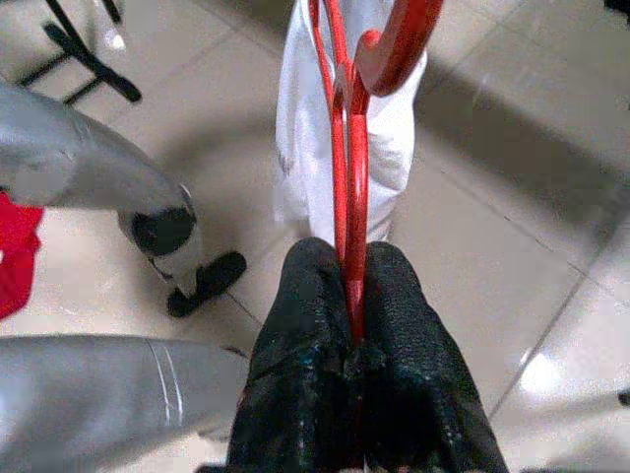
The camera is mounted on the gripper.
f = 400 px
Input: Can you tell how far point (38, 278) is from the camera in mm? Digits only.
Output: 899
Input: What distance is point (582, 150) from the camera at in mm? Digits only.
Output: 986
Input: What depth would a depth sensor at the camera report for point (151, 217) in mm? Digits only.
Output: 489
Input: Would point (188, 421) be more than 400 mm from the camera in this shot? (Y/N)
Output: N
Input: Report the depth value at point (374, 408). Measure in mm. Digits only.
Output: 61
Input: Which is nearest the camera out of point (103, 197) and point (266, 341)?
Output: point (266, 341)
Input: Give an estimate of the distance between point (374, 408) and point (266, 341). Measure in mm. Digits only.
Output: 20
